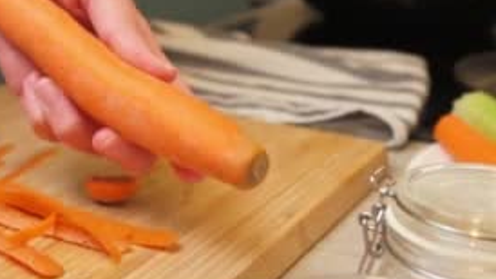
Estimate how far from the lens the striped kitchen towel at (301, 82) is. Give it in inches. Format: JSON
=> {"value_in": 48.8}
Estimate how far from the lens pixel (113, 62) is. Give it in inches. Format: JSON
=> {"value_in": 35.1}
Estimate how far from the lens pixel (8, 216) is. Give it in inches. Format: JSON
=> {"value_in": 36.1}
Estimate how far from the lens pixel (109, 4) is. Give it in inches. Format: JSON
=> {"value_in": 36.7}
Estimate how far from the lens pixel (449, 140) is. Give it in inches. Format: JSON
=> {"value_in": 38.5}
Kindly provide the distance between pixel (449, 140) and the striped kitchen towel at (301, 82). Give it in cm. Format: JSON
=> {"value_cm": 27.1}
